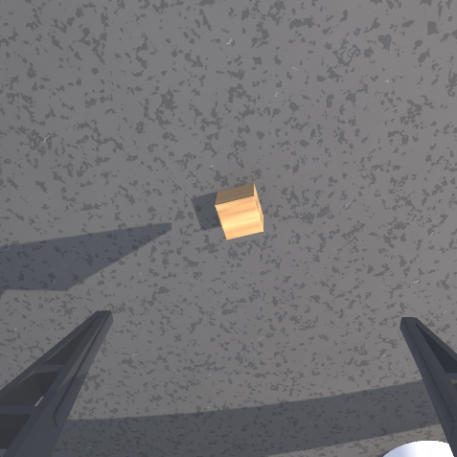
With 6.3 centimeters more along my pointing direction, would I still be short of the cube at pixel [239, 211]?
Yes
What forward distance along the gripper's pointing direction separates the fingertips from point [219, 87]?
Around 13.3 centimeters forward.
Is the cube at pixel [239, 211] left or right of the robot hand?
I'd say left.
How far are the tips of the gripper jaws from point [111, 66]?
16.8 centimeters from the fingertips.
